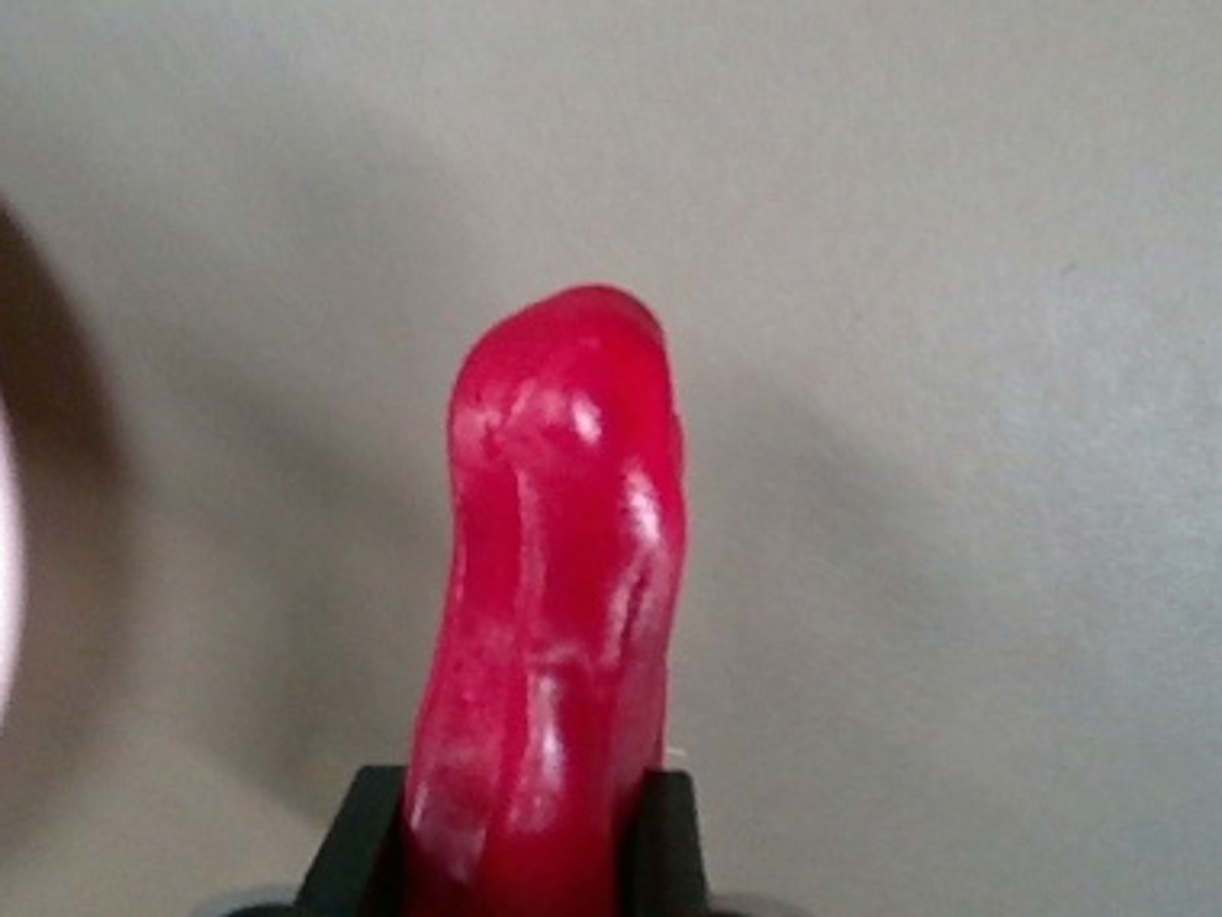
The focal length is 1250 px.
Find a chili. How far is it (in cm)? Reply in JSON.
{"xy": [564, 564], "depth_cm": 13.3}
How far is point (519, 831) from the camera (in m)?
0.136
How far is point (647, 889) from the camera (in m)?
0.131
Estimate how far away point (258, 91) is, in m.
0.224
